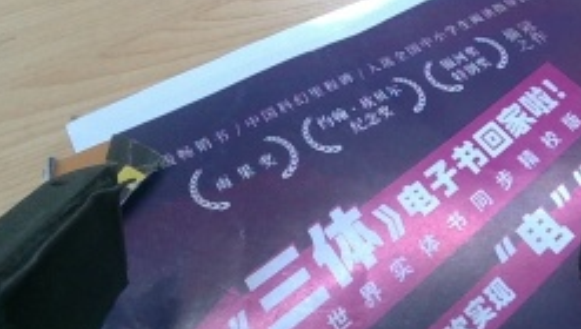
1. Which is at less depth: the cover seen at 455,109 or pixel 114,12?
Of the cover seen at 455,109 and pixel 114,12, the one in front from the camera's view is the cover seen at 455,109.
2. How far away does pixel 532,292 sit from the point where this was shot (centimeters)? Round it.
Pixel 532,292 lies at roughly 12 centimeters from the camera.
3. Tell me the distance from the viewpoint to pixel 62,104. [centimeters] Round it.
The camera sees pixel 62,104 at a depth of 19 centimeters.
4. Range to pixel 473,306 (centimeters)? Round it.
Pixel 473,306 lies at roughly 12 centimeters from the camera.
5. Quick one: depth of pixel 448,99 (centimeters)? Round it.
The estimated depth of pixel 448,99 from the camera is 15 centimeters.
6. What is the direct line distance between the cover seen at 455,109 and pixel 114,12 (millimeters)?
The Euclidean distance from the cover seen at 455,109 to pixel 114,12 measures 148 millimeters.
